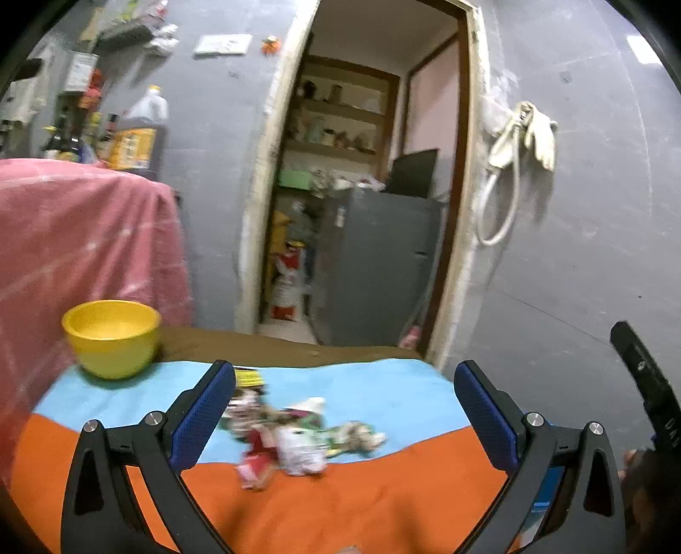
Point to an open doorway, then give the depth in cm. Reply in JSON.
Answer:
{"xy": [366, 205], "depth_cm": 110.4}

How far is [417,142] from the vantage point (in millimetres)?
1530

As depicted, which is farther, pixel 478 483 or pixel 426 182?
pixel 426 182

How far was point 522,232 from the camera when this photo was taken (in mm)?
721

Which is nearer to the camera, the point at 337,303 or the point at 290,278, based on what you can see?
the point at 337,303

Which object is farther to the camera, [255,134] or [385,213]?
[385,213]

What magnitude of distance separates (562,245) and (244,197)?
3.051ft

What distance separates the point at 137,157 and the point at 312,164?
5.424ft

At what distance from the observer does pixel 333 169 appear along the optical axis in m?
1.92

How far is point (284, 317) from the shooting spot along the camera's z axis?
168.1 centimetres

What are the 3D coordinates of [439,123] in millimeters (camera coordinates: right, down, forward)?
(578, -972, 1254)

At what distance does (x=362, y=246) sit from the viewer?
3.788 ft

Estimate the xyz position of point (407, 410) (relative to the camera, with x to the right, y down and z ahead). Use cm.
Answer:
(7.2, 13.4, 25.7)

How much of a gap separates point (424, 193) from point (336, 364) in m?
1.13

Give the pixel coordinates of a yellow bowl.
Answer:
[113, 337]

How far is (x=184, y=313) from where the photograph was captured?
1.947 feet

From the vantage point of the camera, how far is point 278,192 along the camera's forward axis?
1.69 meters

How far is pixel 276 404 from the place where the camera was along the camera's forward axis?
26.3cm

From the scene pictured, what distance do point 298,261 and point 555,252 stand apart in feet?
4.65
